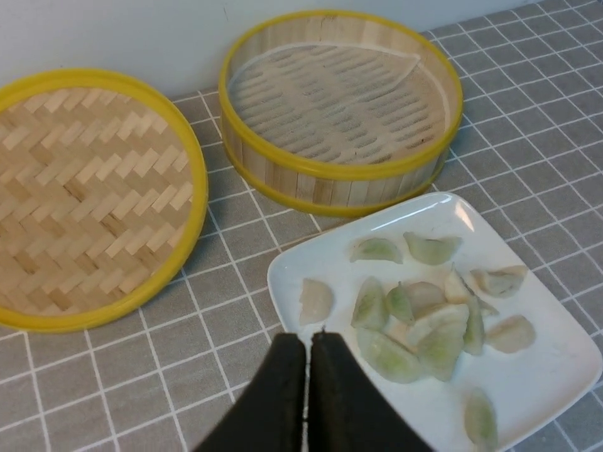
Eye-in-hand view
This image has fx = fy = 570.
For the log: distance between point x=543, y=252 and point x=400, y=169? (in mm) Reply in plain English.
The Euclidean distance from point x=543, y=252 to point x=400, y=169 measures 174 millimeters.

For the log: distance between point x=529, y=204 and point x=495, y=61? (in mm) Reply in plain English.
The Euclidean distance from point x=529, y=204 to point x=495, y=61 measures 255 millimeters.

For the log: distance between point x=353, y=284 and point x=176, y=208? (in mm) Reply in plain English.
The Euclidean distance from point x=353, y=284 to point x=176, y=208 measures 180 millimeters.

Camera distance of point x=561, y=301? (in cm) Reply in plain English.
In camera coordinates, point x=561, y=301 has a depth of 54.6 centimeters.

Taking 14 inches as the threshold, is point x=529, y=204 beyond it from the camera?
Yes.

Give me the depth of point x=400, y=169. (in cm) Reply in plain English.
The depth of point x=400, y=169 is 55.0 centimeters.

